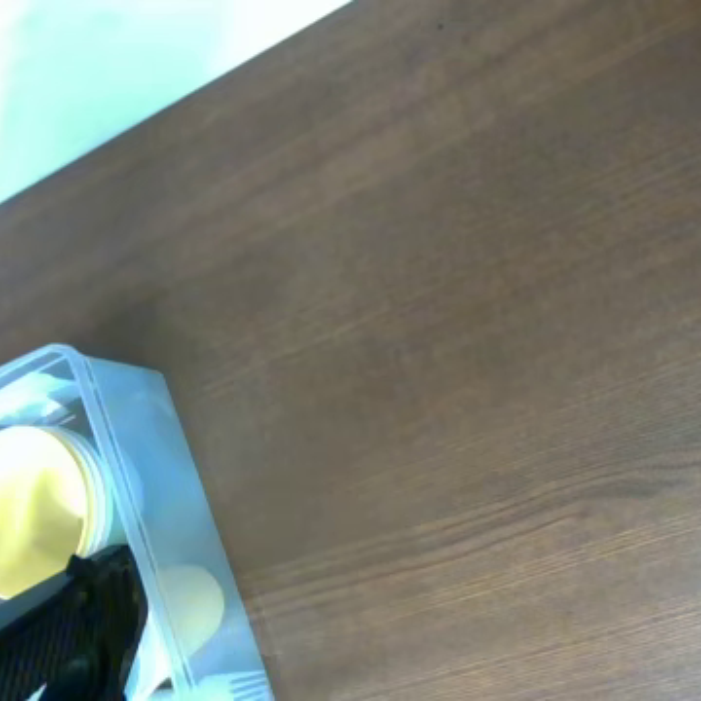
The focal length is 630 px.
Distance from the end of the fingers to the container at (172, 528), please. Answer: Something like 39.1 cm.
